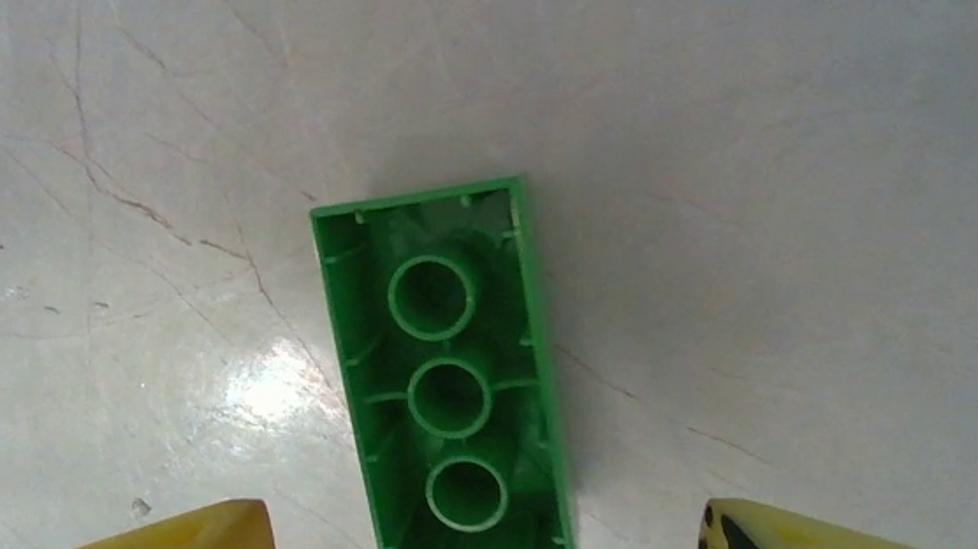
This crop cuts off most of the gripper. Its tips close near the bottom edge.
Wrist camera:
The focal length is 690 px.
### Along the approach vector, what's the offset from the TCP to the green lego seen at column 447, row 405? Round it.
approximately 0.02 metres

